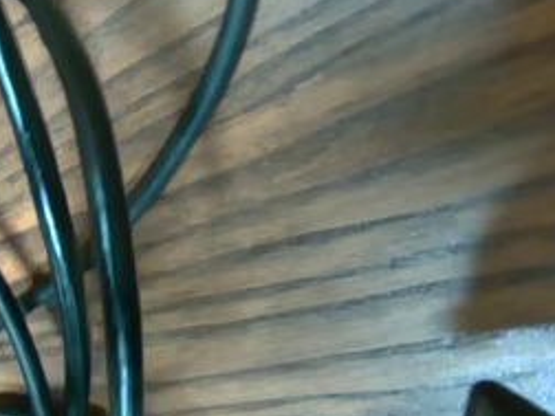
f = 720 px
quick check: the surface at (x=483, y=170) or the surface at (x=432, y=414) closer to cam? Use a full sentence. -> Out of the surface at (x=483, y=170) and the surface at (x=432, y=414), closest to the camera is the surface at (x=483, y=170).
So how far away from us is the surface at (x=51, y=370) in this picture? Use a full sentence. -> The camera sees the surface at (x=51, y=370) at a depth of 14.7 cm.
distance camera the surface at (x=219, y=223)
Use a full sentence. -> Seen from the camera, the surface at (x=219, y=223) lies at a depth of 11.9 cm.
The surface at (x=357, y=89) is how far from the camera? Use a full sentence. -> In this image, the depth of the surface at (x=357, y=89) is roughly 10.3 cm.
